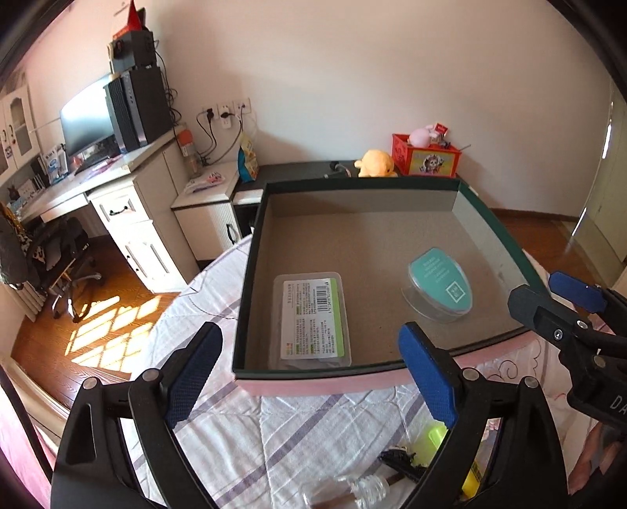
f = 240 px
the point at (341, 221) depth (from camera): 0.307 meters
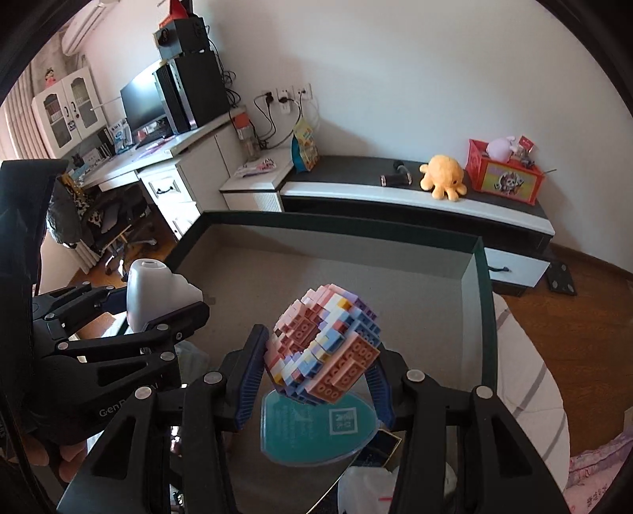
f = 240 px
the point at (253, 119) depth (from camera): 1.041 meters
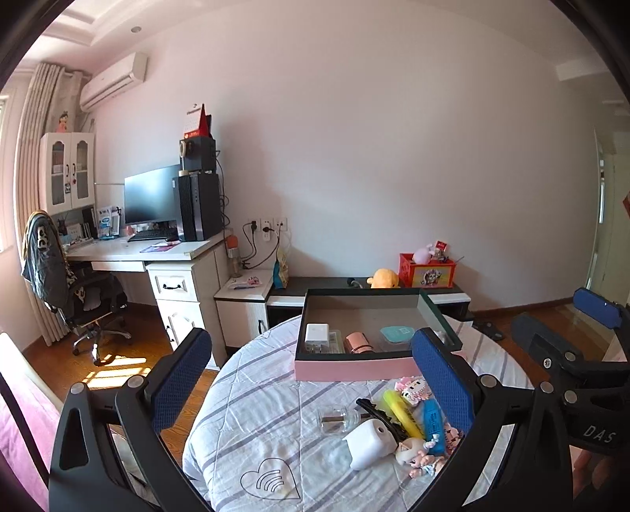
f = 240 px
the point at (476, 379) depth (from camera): 0.063 meters
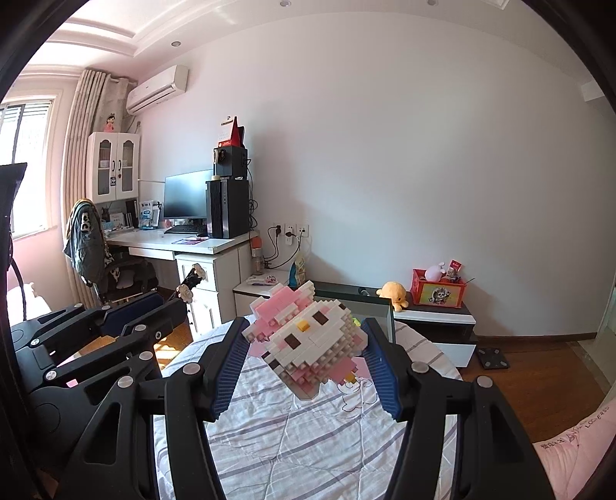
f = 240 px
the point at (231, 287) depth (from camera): 1.403 meters
